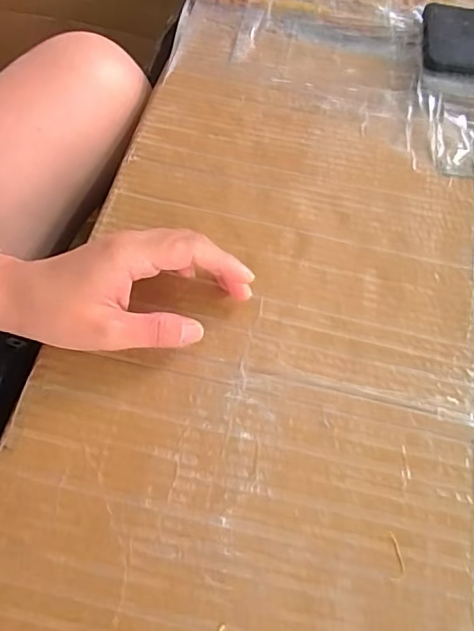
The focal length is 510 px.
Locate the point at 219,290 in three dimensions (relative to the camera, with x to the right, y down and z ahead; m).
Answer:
(-0.011, -0.018, 0.327)

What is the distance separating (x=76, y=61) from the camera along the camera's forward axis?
1.281 feet

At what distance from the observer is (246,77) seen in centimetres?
41.1

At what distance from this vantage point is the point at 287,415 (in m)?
0.294

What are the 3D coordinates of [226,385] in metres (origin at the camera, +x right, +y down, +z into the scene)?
(-0.005, 0.038, 0.300)

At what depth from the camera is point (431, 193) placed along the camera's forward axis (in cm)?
36.4

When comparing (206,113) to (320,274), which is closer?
(320,274)

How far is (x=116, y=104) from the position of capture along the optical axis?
0.406 meters

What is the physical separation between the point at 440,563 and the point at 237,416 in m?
0.125

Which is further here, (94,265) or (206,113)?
(206,113)

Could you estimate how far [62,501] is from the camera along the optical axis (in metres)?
0.274

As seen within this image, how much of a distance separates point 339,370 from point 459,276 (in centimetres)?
10.9

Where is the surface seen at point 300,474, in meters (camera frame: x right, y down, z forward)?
(0.034, 0.083, 0.281)

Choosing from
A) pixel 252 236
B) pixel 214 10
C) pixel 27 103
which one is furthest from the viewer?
pixel 214 10

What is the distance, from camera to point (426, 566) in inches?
10.48

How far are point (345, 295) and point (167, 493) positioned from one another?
15.8 centimetres

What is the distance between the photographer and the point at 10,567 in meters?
0.262

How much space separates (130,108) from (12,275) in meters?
0.208

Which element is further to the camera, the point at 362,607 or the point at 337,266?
the point at 337,266

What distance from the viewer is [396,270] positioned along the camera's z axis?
0.337 metres

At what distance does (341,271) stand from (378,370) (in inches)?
2.75

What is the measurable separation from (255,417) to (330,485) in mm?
53

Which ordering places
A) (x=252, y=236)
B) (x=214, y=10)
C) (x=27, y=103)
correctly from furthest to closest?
(x=214, y=10), (x=27, y=103), (x=252, y=236)
